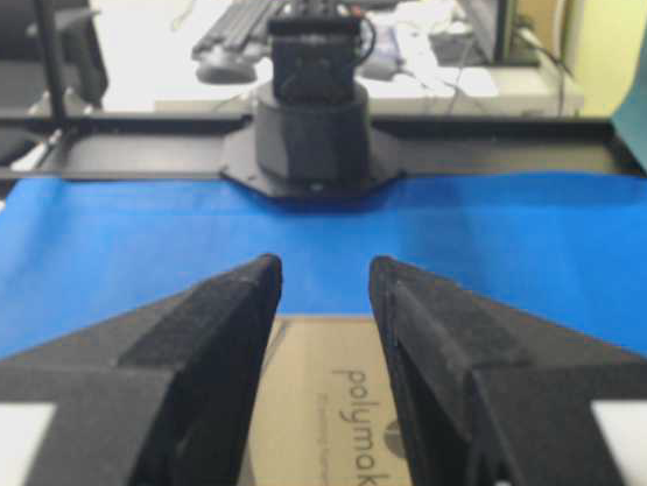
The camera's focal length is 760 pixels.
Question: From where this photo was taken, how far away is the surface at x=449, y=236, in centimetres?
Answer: I'd say 49.2 cm.

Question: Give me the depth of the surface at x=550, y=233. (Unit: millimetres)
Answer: About 498 mm from the camera.

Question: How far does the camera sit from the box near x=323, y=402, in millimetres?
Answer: 364 mm from the camera.

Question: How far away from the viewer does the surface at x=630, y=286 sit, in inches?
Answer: Estimated at 17.6 in.

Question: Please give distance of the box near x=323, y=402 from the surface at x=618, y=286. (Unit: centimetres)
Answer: I get 19.8 cm.

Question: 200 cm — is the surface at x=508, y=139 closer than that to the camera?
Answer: yes

